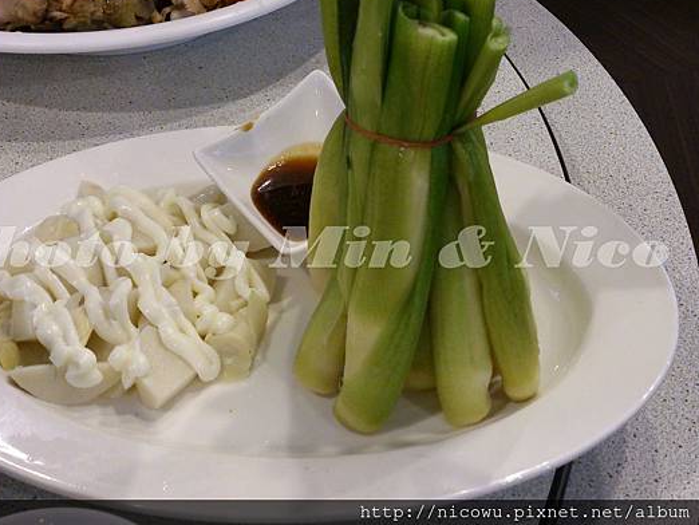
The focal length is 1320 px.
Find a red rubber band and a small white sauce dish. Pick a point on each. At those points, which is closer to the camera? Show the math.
Red rubber band: pixel (397, 139), depth ≈ 53.4 cm
Small white sauce dish: pixel (267, 147), depth ≈ 70.4 cm
Comparison: 53.4 < 70.4
Answer: red rubber band
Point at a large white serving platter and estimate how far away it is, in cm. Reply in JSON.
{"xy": [289, 418], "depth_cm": 59.4}
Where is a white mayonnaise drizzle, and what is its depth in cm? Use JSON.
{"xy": [133, 277], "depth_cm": 61.4}
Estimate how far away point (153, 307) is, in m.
0.602
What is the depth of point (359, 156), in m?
0.547
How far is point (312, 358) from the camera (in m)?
0.593
